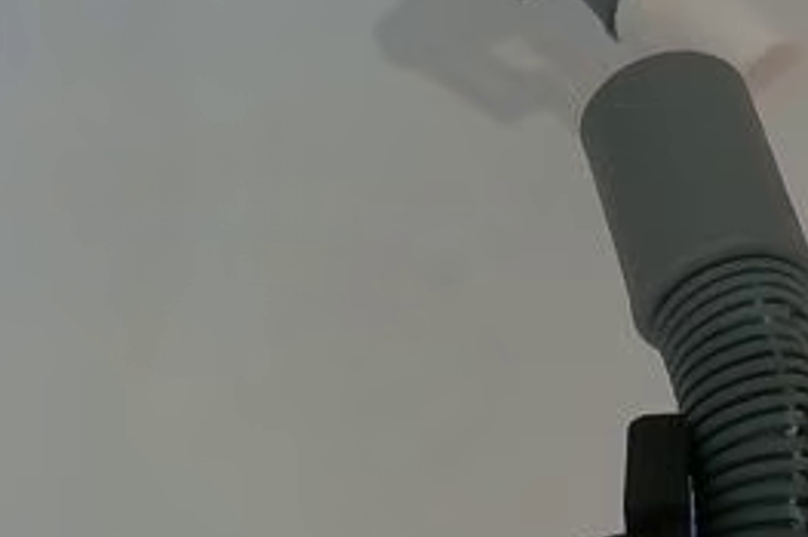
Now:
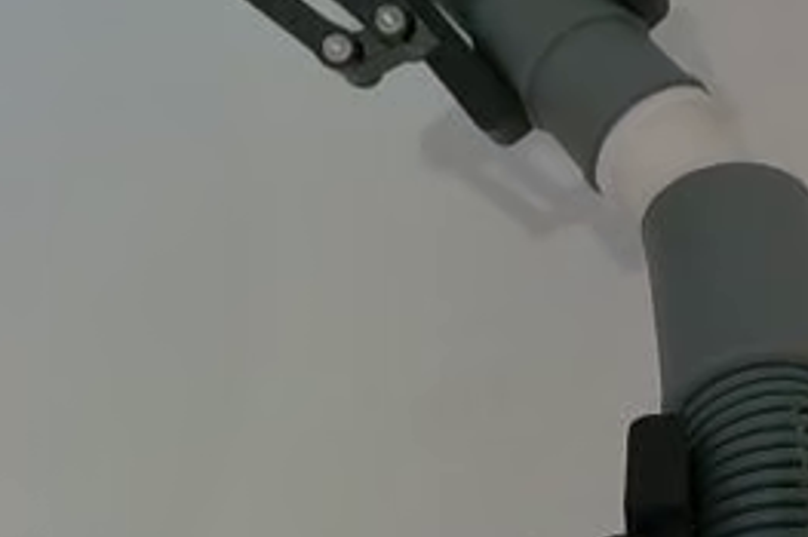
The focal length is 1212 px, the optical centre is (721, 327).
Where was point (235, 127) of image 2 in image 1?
[175, 22]
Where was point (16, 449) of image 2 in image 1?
out of view
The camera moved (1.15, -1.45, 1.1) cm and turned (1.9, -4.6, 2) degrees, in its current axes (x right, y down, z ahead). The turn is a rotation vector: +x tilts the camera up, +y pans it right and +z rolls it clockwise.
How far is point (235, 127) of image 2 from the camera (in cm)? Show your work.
Match in image 1: (175, 22)
Lens distortion: small
Corrected for the turn = (175, 22) rotated by (-1.9, 4.6, -2) degrees = (283, 90)
Shift in x = 283 - 235 = 48 px
Pixels from centre = 283 - 721 = -438 px
Depth = (focal length · move right - pixels from centre · move ahead) / shift = (1212 · 1.15 - (-438) · 1.1) / 48 = (1393.8 - (-481.8)) / 48 = 1875.6 / 48 = 39.1 cm
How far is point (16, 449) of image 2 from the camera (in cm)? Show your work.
Match in image 1: out of view, so can't triangulate
Depth by eye ≈ 32.7 cm
